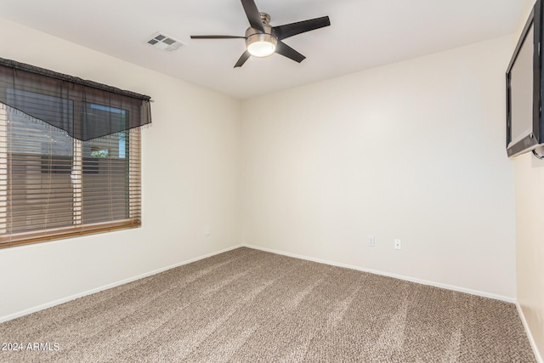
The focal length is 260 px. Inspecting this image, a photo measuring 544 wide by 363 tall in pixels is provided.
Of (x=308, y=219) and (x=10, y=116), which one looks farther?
(x=308, y=219)

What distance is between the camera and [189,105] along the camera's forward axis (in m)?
3.66

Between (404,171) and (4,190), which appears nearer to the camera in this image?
(4,190)

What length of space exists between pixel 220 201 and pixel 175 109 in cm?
151

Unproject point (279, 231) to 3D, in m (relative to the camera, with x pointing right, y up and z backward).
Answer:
(0.11, -0.77, -4.07)

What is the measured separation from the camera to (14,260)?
2.23 m

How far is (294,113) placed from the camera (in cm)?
387

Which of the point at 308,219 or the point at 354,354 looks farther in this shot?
the point at 308,219

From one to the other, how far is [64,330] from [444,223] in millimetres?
3560

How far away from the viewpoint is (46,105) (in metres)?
2.36

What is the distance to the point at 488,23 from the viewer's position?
2281 mm

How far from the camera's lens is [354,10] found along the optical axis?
2107 millimetres

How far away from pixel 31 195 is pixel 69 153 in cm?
49

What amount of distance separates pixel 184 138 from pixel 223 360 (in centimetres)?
271

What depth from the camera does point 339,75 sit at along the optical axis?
11.2ft

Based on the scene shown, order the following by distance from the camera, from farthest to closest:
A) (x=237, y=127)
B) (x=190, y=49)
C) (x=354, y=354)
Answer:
(x=237, y=127), (x=190, y=49), (x=354, y=354)

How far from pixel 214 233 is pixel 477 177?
334 cm

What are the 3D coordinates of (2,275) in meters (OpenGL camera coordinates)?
(-2.20, -0.76, -2.16)

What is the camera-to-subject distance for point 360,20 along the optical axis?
7.36 ft

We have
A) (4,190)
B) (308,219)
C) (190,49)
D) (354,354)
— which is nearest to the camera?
(354,354)

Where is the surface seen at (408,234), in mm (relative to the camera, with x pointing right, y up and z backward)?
(1544, -596, -2994)

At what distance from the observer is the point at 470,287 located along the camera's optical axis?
265cm

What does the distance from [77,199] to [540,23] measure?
3697 mm
